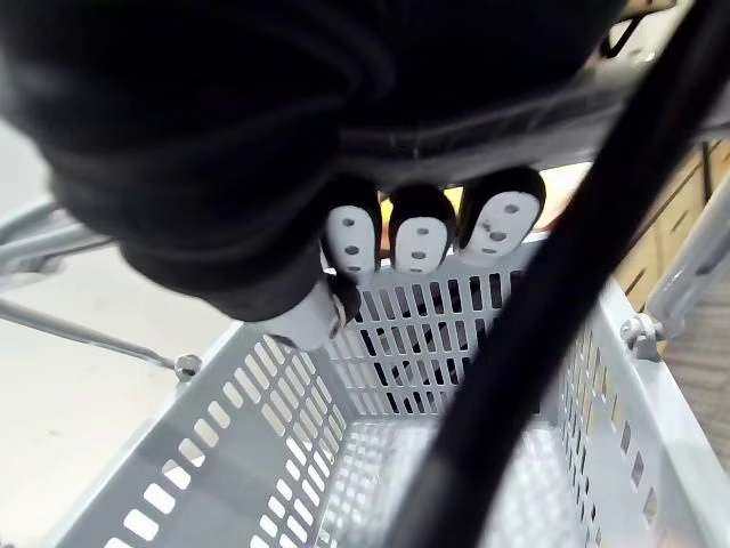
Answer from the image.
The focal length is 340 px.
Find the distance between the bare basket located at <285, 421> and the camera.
That's 29.9 centimeters.
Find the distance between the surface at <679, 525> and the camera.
That's 10.0 centimeters.
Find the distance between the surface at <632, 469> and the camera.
That's 14.0 centimeters.
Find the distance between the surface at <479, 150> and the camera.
That's 7.0 centimeters.
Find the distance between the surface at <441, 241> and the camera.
That's 8.9 centimeters.
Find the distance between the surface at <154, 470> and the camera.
That's 19.0 centimeters.
